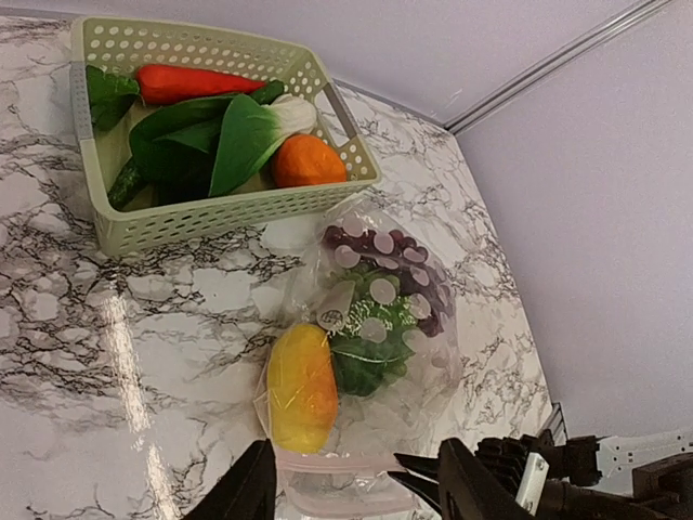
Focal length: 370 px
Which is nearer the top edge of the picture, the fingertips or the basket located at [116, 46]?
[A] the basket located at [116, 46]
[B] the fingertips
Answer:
A
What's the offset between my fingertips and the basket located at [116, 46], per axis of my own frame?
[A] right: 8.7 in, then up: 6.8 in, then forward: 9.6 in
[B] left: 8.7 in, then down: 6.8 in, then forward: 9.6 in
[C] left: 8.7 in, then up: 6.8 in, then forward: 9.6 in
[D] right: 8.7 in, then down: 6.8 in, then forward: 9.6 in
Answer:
C
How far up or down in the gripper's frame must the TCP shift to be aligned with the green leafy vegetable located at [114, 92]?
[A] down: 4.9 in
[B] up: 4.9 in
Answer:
B
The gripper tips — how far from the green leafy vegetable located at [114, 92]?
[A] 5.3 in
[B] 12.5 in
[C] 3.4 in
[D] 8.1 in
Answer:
B
